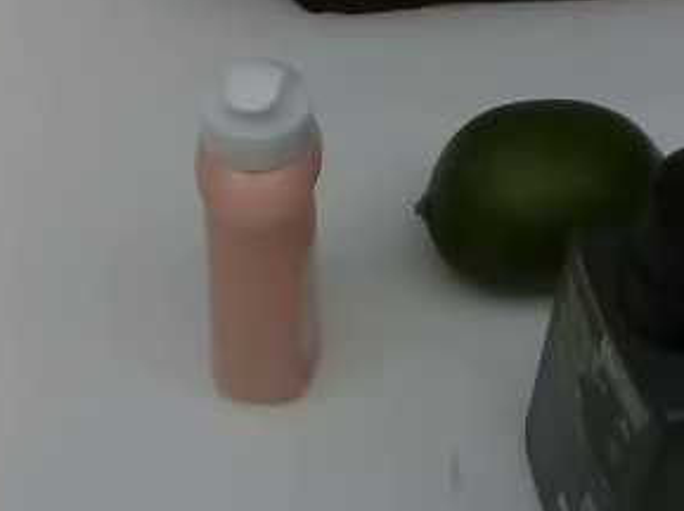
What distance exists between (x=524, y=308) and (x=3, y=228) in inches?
6.83

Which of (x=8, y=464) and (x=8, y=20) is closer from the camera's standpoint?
(x=8, y=464)

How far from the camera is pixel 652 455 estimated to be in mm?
318

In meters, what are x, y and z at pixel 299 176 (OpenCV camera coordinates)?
(-0.011, -0.020, 0.365)

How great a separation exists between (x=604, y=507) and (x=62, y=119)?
0.826ft

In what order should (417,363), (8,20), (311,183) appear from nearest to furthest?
(311,183), (417,363), (8,20)

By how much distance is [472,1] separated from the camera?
1.805 feet

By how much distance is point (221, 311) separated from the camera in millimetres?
403

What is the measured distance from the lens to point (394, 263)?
1.551 feet

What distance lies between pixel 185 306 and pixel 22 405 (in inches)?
2.41

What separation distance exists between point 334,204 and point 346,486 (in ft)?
0.363

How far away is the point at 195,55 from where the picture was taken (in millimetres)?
533

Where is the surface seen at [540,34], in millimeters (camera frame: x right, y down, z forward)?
(74, -83, 546)

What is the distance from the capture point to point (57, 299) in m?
0.458

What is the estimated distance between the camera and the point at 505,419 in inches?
17.13

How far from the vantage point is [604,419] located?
1.113ft

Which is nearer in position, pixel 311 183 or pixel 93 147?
pixel 311 183

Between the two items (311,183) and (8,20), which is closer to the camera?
(311,183)

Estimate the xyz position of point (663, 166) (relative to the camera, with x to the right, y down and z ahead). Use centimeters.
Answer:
(6.8, -1.9, 30.9)

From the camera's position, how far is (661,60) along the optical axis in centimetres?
53.9

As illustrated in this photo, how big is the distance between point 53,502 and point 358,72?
0.667ft

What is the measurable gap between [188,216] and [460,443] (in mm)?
124

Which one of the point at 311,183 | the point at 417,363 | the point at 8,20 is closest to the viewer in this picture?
the point at 311,183
